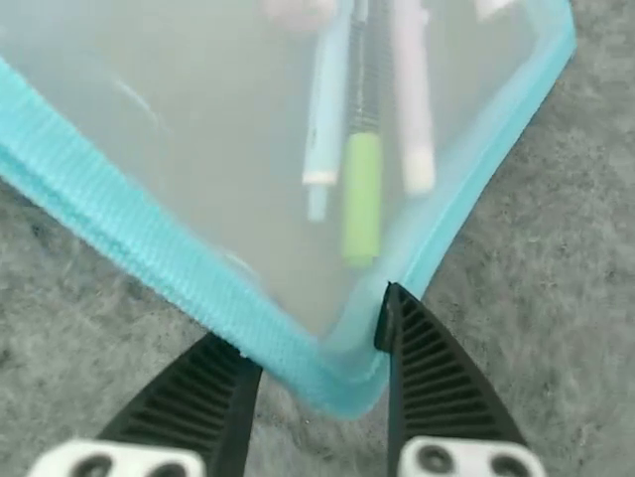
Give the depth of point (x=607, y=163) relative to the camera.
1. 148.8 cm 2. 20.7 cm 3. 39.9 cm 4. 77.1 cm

2

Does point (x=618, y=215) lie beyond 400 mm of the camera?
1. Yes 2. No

2

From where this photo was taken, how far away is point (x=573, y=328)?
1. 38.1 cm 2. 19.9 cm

2

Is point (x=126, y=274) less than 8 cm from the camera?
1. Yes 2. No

2

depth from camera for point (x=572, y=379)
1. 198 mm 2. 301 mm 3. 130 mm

1

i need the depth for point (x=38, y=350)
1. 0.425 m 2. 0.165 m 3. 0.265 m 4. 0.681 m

2

